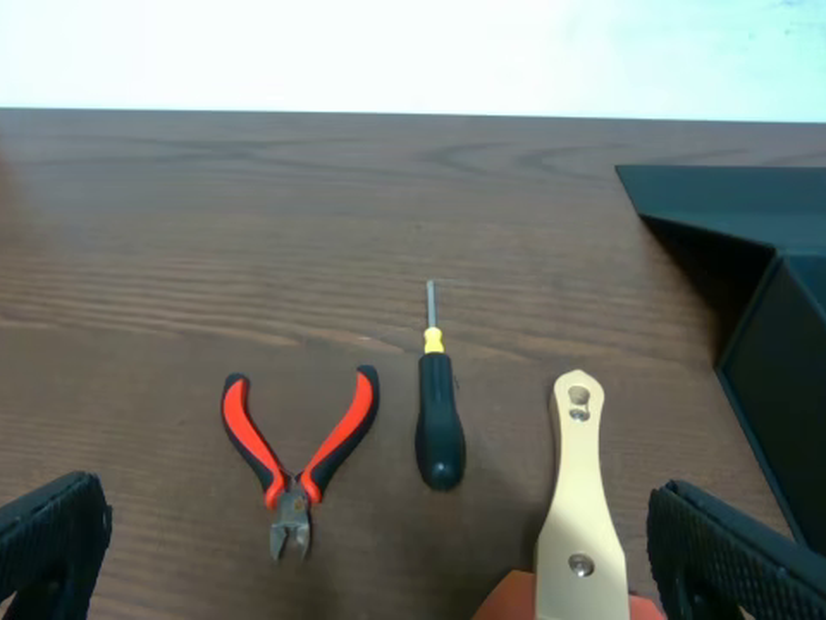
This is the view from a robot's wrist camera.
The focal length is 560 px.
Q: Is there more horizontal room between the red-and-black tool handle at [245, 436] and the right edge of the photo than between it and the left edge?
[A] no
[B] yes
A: B
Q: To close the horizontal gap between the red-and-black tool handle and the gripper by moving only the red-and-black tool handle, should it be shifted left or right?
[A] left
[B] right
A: B
